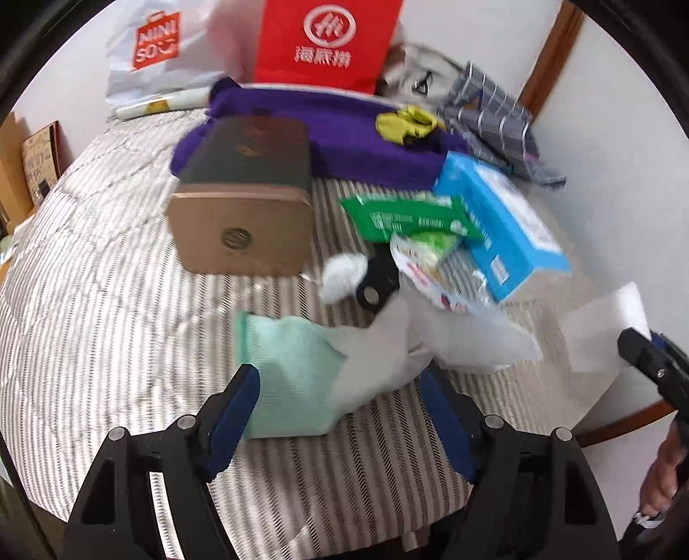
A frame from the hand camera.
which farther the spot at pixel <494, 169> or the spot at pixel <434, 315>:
the spot at pixel <494, 169>
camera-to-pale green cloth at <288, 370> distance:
13.8 centimeters
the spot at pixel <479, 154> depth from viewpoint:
35.6 centimeters
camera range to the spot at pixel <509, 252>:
18.2 centimeters
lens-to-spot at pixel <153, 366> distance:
12.0 centimeters
